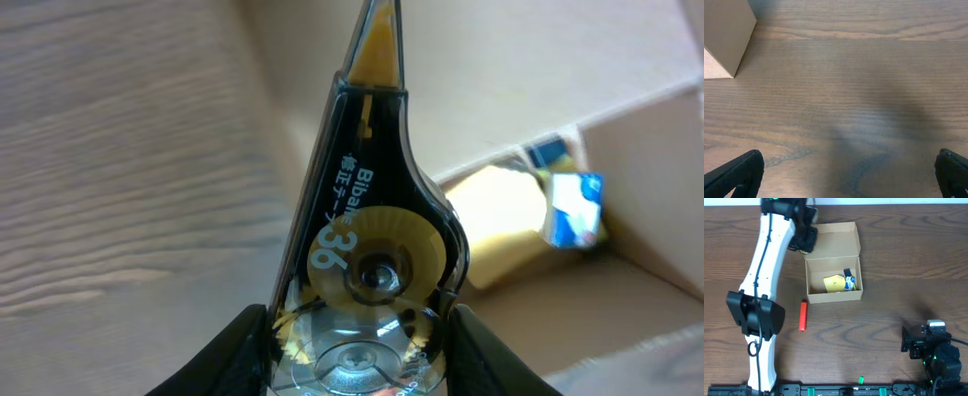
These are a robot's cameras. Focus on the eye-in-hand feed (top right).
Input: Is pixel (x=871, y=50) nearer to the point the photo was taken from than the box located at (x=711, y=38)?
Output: no
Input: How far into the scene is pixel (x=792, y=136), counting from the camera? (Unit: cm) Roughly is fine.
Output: 21
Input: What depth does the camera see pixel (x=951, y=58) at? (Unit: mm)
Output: 247
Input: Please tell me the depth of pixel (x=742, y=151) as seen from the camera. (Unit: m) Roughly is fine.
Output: 0.20
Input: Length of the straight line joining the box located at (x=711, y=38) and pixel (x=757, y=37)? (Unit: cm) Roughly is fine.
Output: 9
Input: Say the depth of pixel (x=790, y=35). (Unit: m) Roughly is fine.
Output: 0.30
